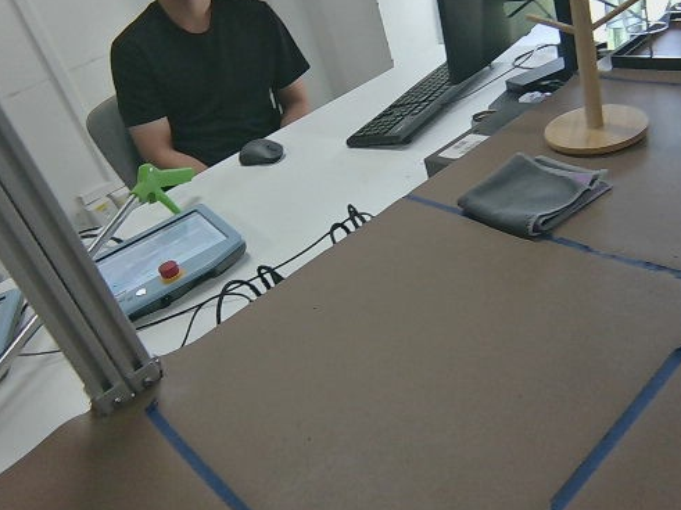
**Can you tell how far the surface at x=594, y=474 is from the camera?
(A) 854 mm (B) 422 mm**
(B) 422 mm

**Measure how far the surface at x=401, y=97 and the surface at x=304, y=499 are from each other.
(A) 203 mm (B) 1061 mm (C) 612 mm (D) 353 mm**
(B) 1061 mm

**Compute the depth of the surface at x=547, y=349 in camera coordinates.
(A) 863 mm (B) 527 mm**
(B) 527 mm

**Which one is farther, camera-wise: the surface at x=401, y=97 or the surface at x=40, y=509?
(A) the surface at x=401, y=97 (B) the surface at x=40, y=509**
(A) the surface at x=401, y=97

